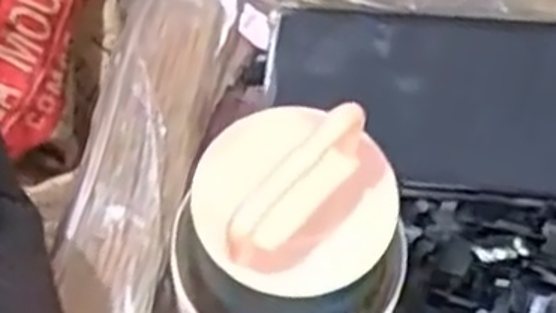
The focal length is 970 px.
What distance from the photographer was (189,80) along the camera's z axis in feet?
1.32

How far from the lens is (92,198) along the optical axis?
37.9 cm

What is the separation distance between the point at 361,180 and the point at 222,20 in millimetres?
163

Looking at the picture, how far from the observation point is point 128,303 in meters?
0.36

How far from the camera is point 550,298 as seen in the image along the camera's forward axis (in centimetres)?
34.9

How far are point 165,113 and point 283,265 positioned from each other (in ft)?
0.46

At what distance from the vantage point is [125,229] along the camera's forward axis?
376 mm

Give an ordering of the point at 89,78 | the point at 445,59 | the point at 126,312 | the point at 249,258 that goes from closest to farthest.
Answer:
the point at 249,258
the point at 126,312
the point at 445,59
the point at 89,78

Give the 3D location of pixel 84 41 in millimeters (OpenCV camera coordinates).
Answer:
(-183, -109, 912)

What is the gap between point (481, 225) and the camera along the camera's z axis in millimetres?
382

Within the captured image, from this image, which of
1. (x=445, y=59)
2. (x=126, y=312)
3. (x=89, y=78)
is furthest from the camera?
(x=89, y=78)

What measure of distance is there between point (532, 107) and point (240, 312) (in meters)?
0.15

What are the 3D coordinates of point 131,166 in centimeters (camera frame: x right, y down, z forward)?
(-6.0, 0.4, 39.0)

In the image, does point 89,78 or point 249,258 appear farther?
point 89,78

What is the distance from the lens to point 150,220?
0.38 metres

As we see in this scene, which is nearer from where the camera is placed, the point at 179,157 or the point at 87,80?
the point at 179,157

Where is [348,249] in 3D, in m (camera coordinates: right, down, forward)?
(0.020, 0.027, 0.276)

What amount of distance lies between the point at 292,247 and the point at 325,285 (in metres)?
0.01

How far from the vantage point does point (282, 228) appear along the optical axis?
28.0cm

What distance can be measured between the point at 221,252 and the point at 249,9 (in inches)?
6.96

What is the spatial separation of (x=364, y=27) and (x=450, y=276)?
0.359ft

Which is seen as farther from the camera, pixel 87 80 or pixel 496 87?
pixel 87 80

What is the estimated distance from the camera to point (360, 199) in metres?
0.28
